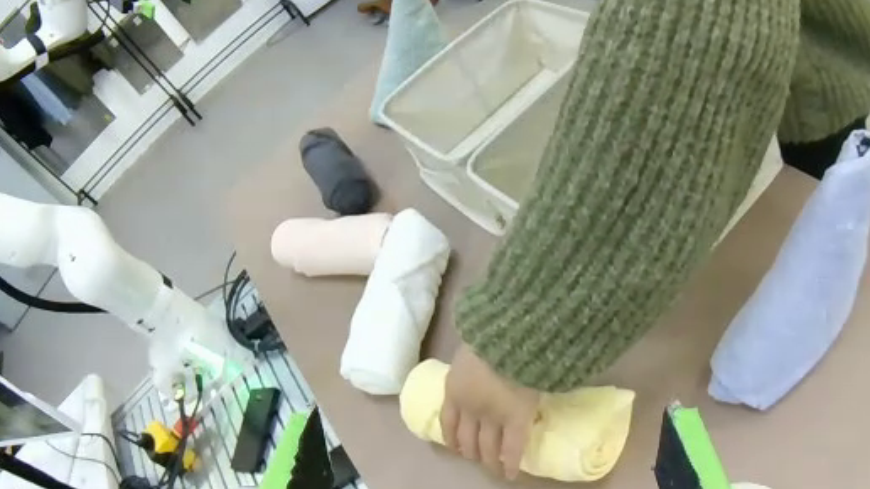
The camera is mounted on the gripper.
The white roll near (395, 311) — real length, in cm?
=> 22.0 centimetres.
